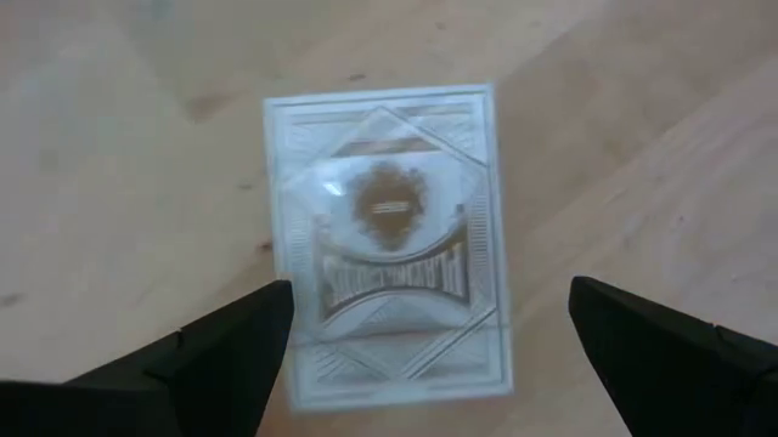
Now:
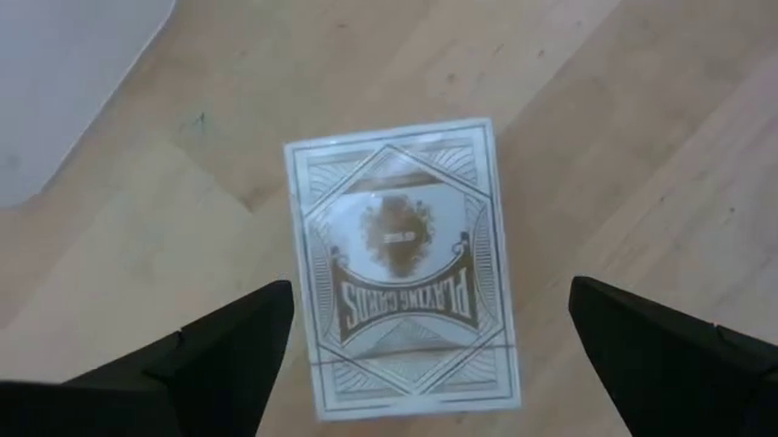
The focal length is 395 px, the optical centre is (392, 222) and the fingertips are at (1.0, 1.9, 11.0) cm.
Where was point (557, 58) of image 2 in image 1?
[551, 31]
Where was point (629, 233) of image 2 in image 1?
[585, 223]
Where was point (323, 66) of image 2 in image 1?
out of view
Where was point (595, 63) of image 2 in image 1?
[587, 43]
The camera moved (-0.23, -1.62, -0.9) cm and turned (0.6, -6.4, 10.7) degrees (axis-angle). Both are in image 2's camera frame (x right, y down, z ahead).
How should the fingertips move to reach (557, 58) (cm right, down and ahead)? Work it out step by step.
Match in image 1: (551, 31)
Lens distortion: small
With the camera's turn undone = (551, 31) rotated by (-0.6, 6.4, -10.7) degrees = (563, -4)
Disparity in y = -4 − 58 = -62 px
Pixels from centre = -4 − 222 = -226 px
Depth = (focal length × move down − pixels from centre × move ahead) / disparity = (395 × (-1.62) − (-226) × (-0.9)) / (-62) = (-639.9 − 203.4) / (-62) = -843.3 / (-62) = 13.6 cm
Right of the camera = (x − centre x) × depth / focal length = (557 − 392) × 13.6 / 395 = 5.7 cm
Down from the camera = (y − centre y) × depth / focal length = (58 − 222) × 13.6 / 395 = -5.6 cm
From the fingertips = (right, down, depth) − fingertips = (5.7, -5.6, 13.6) − (1.0, 1.9, 11.0) = (4.7, -7.5, 2.6) cm
Is that point where the fingertips would close? no
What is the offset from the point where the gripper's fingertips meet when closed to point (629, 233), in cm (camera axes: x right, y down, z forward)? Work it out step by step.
Match in image 1: (585, 223)
Lens distortion: small
With the camera's turn undone = (585, 223) rotated by (-0.6, 6.4, -10.7) degrees = (640, 185)
Disparity in y = 185 − 233 = -48 px
Pixels from centre = 185 − 222 = -37 px
Depth = (focal length × move down − pixels from centre × move ahead) / disparity = (395 × (-1.62) − (-37) × (-0.9)) / (-48) = (-639.9 − 33.3) / (-48) = -673.2 / (-48) = 14.0 cm
Right of the camera = (x − centre x) × depth / focal length = (629 − 392) × 14.0 / 395 = 8.4 cm
Down from the camera = (y − centre y) × depth / focal length = (233 − 222) × 14.0 / 395 = 0.4 cm
From the fingertips = (right, down, depth) − fingertips = (8.4, 0.4, 14.0) − (1.0, 1.9, 11.0) = (7.4, -1.5, 3.0) cm
Is that point where the fingertips would close? no
